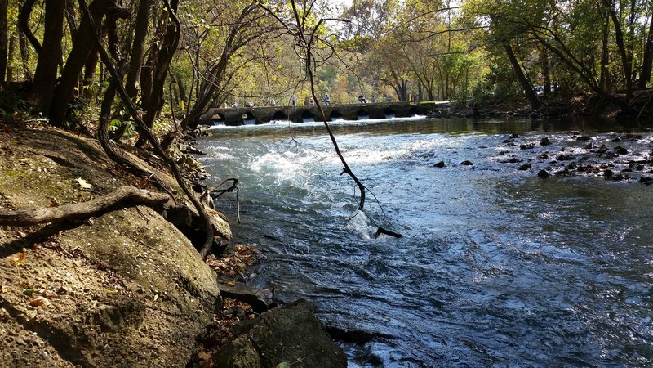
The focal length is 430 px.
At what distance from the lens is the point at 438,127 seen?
2462cm

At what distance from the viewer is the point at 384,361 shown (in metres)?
3.35

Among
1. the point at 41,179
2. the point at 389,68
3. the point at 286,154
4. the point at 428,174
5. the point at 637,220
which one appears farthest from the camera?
the point at 389,68

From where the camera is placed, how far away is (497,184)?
964cm

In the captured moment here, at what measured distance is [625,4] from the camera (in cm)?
1750

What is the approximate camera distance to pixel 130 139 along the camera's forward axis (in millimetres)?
8281

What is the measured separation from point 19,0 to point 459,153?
41.3 ft

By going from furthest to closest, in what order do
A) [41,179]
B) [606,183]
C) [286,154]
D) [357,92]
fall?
[357,92] → [286,154] → [606,183] → [41,179]

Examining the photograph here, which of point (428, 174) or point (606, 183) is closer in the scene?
point (606, 183)

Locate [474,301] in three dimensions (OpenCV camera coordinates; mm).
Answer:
(1486, 1175, 4316)

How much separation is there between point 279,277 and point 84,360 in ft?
8.81

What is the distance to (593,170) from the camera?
9.96 meters

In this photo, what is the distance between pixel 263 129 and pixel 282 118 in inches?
352

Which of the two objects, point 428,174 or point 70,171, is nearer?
point 70,171

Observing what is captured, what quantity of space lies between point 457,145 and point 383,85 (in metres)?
40.9

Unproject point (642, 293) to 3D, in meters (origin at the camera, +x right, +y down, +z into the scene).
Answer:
(3.09, 1.07, 4.21)

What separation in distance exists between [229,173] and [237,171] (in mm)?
510

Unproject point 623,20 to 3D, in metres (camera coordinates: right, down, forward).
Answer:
(12.96, -7.15, 18.80)

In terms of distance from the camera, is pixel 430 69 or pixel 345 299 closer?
pixel 345 299

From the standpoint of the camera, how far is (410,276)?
4996mm

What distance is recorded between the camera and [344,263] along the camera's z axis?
541cm

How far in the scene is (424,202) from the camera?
8.55 m

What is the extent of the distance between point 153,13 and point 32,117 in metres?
3.84
